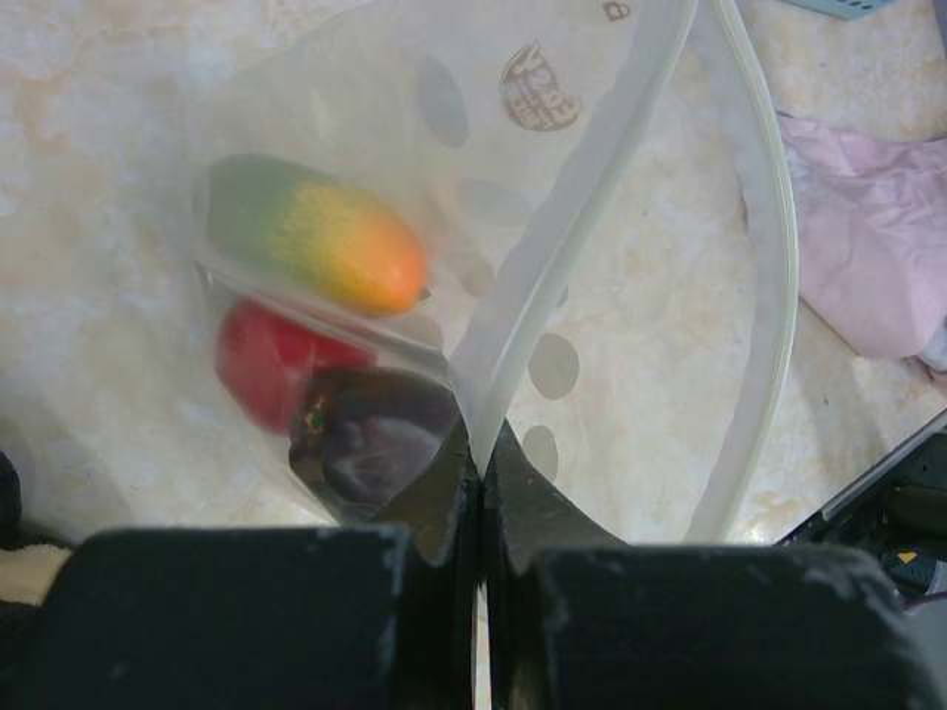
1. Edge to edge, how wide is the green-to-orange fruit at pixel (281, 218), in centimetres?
5.3
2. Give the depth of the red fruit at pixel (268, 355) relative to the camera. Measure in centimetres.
26.9
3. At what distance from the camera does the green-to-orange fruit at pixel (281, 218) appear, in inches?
10.5
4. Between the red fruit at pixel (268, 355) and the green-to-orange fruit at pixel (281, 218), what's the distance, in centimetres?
6.4
